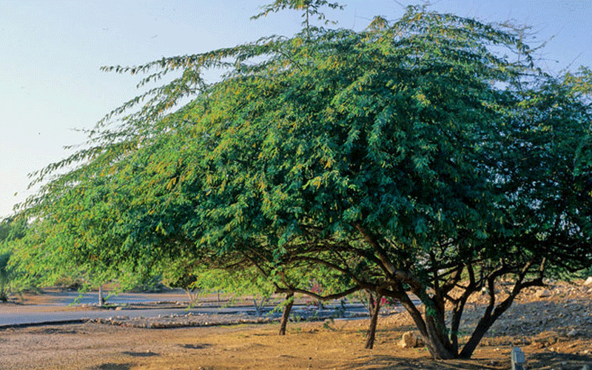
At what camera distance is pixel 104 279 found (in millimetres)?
13219

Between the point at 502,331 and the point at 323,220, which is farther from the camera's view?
the point at 502,331

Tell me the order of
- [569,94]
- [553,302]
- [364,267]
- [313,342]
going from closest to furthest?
[569,94], [364,267], [313,342], [553,302]

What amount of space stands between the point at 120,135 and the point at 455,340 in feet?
30.9

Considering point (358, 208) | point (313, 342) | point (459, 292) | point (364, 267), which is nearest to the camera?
point (358, 208)

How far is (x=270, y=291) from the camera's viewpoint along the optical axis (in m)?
19.6

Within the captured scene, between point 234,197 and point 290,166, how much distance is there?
4.00ft

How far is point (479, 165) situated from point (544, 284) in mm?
5208

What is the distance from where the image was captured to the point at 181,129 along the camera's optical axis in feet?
38.9

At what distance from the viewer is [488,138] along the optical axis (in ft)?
33.4

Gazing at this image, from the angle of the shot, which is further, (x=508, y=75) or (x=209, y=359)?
(x=209, y=359)

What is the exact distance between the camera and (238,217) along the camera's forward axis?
8.99m

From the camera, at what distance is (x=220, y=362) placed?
14.9 meters

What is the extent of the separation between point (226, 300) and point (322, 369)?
138ft

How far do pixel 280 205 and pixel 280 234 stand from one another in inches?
67.2

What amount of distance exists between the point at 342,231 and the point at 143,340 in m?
16.5

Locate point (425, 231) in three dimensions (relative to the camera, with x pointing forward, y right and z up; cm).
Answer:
(871, 193, -70)

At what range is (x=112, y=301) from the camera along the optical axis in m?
53.0

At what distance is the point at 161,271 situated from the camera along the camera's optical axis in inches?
586

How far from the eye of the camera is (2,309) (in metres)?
40.4

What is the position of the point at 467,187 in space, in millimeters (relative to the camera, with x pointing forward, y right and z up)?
(9305, 2741, -41)

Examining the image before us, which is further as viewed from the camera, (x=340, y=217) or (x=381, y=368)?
(x=381, y=368)

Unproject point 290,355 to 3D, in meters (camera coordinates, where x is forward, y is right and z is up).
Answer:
(17.08, -0.16, -5.01)
